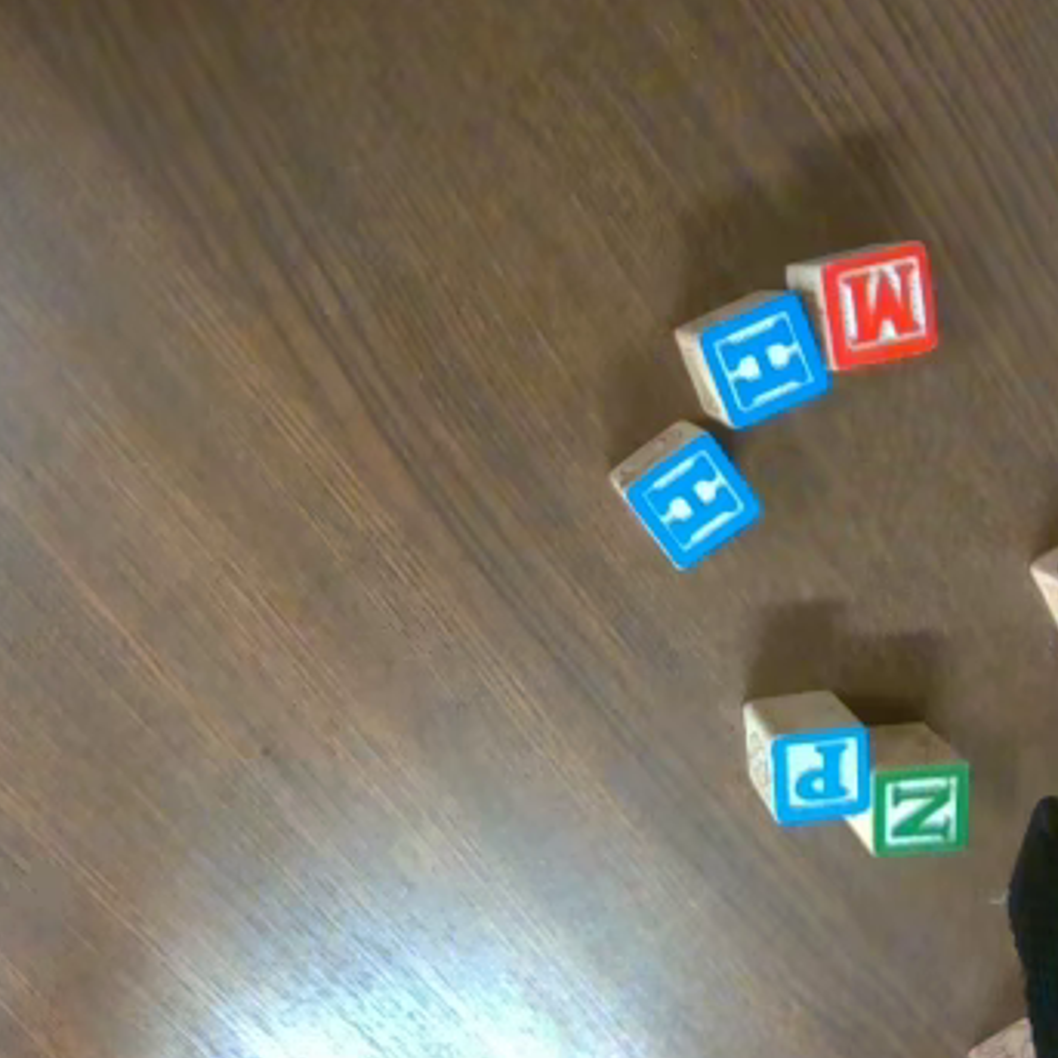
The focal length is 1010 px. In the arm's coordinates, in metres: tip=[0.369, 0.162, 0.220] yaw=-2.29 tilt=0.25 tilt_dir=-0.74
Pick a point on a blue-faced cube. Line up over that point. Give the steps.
Blue-faced cube: at (686, 491)
Going straight down, the gripper lands at: (449, 483)
Error right in the picture ≈ 0.068 m
Error up in the picture ≈ 0.004 m
Picture right, in the arm's axes = (cos(yaw), sin(yaw)) = (cos(-2.29), sin(-2.29)) = (-0.659, -0.752)
Picture up, in the arm's axes = (-sin(yaw), cos(yaw)) = (0.752, -0.659)
Move = error right · picture right + error up · picture up = 0.068 · (-0.659, -0.752) + 0.004 · (0.752, -0.659) = (-0.042, -0.054) m
Goal = tip + move = (0.369, 0.162) + (-0.042, -0.054) = (0.327, 0.108) m
Length of the move = √((-0.042)² + (-0.054)²) = 0.068 m
Lined up before the move (within 0.02 m)? 0.068 ≥ 0.02, so no
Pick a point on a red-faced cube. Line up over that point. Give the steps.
Red-faced cube: at (865, 288)
Going straight down, the gripper lands at: (449, 483)
Error right in the picture ≈ 0.115 m
Error up in the picture ≈ 0.062 m
Picture right, in the arm's axes = (cos(yaw), sin(yaw)) = (cos(-2.29), sin(-2.29)) = (-0.659, -0.752)
Picture up, in the arm's axes = (-sin(yaw), cos(yaw)) = (0.752, -0.659)
Move = error right · picture right + error up · picture up = 0.115 · (-0.659, -0.752) + 0.062 · (0.752, -0.659) = (-0.029, -0.127) m
Goal = tip + move = (0.369, 0.162) + (-0.029, -0.127) = (0.340, 0.035) m
Length of the move = √((-0.029)² + (-0.127)²) = 0.130 m
Lined up before the move (within 0.02 m)? 0.130 ≥ 0.02, so no
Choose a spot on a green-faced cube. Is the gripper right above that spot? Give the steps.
Green-faced cube: at (911, 822)
Going straight down, the gripper lands at: (449, 483)
Error right in the picture ≈ 0.147 m
Error up in the picture ≈ -0.101 m
Picture right, in the arm's axes = (cos(yaw), sin(yaw)) = (cos(-2.29), sin(-2.29)) = (-0.659, -0.752)
Picture up, in the arm's axes = (-sin(yaw), cos(yaw)) = (0.752, -0.659)
Move = error right · picture right + error up · picture up = 0.147 · (-0.659, -0.752) + (-0.101) · (0.752, -0.659) = (-0.173, -0.044) m
Goal = tip + move = (0.369, 0.162) + (-0.173, -0.044) = (0.196, 0.118) m
Length of the move = √((-0.173)² + (-0.044)²) = 0.179 m
Lined up (within 0.02 m)? 0.179 ≥ 0.02, so no
